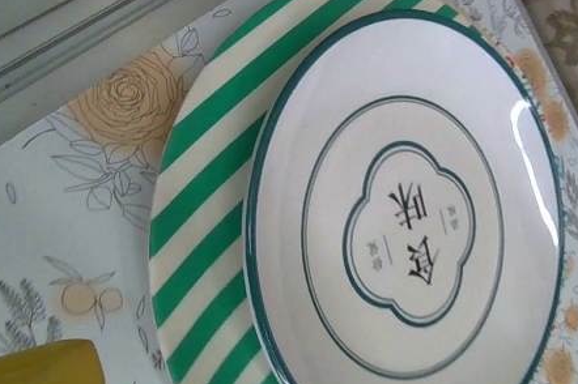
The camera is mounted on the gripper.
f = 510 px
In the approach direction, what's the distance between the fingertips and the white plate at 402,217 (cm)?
About 13.9 centimetres.

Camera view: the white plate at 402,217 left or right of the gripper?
Right.

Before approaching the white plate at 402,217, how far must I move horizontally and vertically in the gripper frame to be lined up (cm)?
Right: 2.5 centimetres / down: 5.2 centimetres.

